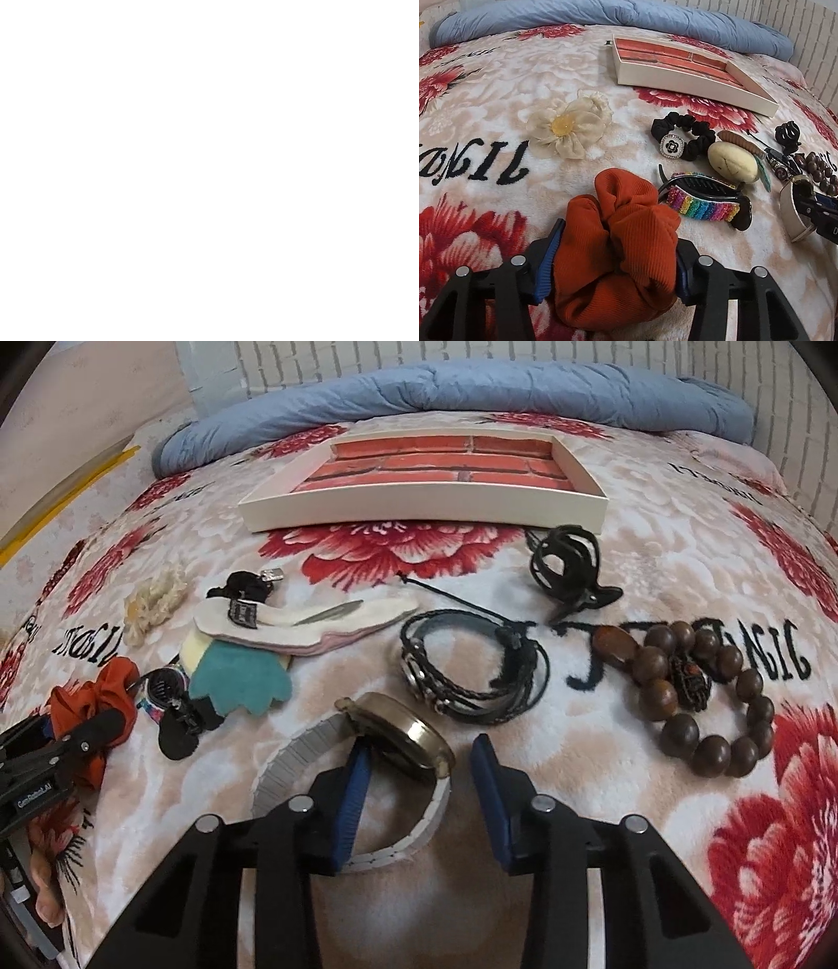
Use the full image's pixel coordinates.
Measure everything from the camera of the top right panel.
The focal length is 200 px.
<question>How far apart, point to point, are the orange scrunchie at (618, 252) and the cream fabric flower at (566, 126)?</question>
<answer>About 5 inches</answer>
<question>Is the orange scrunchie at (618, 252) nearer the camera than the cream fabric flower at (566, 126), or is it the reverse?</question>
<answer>The orange scrunchie</answer>
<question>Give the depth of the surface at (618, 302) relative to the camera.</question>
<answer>About 3 inches</answer>
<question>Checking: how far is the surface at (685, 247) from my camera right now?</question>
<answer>About 3 inches</answer>
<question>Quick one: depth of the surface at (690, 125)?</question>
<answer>About 8 inches</answer>
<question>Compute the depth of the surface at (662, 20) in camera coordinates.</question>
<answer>About 26 inches</answer>
